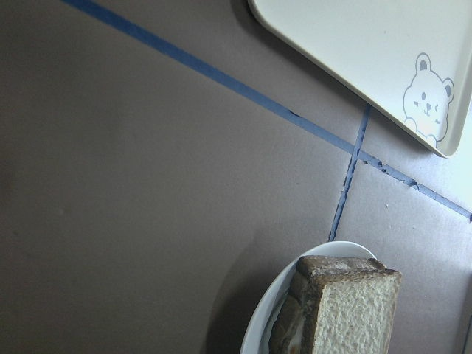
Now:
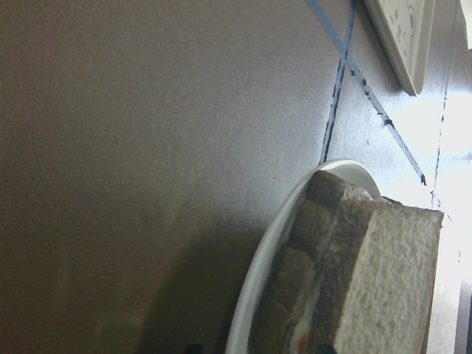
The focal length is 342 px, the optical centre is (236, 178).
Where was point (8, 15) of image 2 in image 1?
[153, 211]
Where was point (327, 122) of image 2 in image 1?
[337, 204]
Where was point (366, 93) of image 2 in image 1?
[383, 170]
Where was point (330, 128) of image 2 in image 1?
[341, 207]
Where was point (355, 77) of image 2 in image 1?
[369, 163]
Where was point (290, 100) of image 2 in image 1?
[302, 200]
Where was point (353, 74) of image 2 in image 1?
[366, 163]
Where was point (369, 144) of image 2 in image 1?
[387, 206]
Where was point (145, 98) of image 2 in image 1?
[207, 226]
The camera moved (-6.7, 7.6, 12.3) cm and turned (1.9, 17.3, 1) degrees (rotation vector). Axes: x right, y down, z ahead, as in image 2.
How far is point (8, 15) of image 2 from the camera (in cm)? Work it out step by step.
Match in image 1: (153, 211)
Lens distortion: small
With the camera's turn undone = (153, 211) rotated by (-1.9, -17.3, -1) degrees = (31, 230)
Disparity in y = 230 - 15 = 215 px
Pixels from centre = 230 - 178 = 52 px
Depth = (focal length * move down - pixels from centre * move ahead) / disparity = (342 * 7.6 - 52 * 12.3) / 215 = (2599.2 - 639.6) / 215 = 1959.6 / 215 = 9.1 cm
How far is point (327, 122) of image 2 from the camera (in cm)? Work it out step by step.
Match in image 1: (337, 204)
Lens distortion: small
With the camera's turn undone = (337, 204) rotated by (-1.9, -17.3, -1) degrees = (232, 213)
Disparity in x = 232 - 327 = -95 px
Pixels from centre = 232 - 236 = -4 px
Depth = (focal length * move right - pixels from centre * move ahead) / disparity = (342 * (-6.7) - (-4) * 12.3) / (-95) = (-2291.4 - (-49.2)) / (-95) = -2242.2 / (-95) = 23.6 cm
